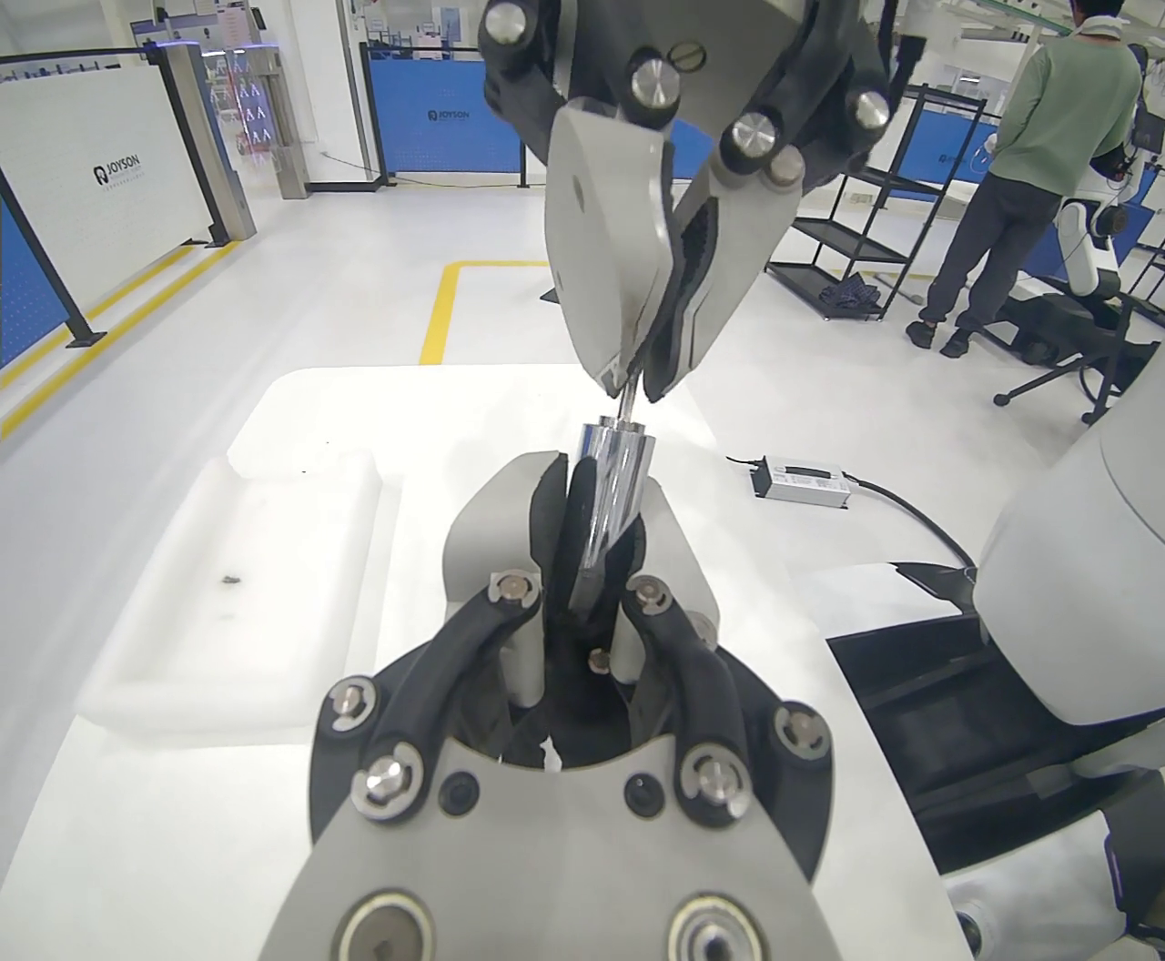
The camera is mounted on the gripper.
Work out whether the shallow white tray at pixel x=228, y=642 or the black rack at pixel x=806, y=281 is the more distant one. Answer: I think the black rack.
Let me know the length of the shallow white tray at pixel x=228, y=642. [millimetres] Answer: It's about 263 millimetres long.
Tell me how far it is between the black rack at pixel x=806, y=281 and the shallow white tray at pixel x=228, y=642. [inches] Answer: Just about 128.6 inches.
